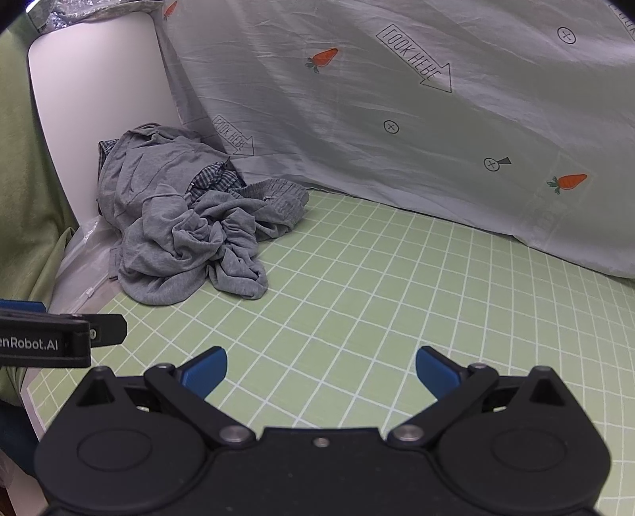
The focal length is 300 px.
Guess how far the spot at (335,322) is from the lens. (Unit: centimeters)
~35.0 centimetres.
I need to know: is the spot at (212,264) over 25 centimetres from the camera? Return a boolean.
True
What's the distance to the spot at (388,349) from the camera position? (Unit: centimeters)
~31.5 centimetres.
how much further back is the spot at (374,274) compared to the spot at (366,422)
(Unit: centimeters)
~15.5 centimetres.
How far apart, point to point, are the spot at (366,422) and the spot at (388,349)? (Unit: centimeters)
~9.0 centimetres.
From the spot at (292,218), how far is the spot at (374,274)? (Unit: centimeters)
~17.7 centimetres.
